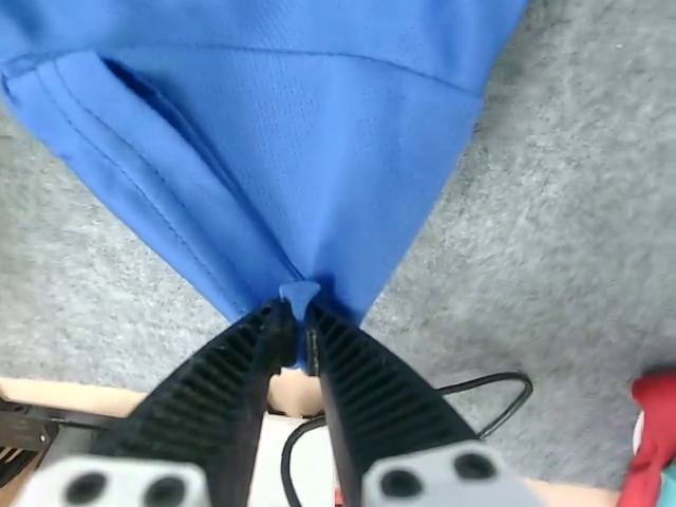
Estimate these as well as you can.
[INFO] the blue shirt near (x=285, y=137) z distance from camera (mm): 160
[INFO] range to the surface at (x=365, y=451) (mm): 84
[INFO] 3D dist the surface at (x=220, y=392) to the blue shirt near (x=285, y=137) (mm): 92
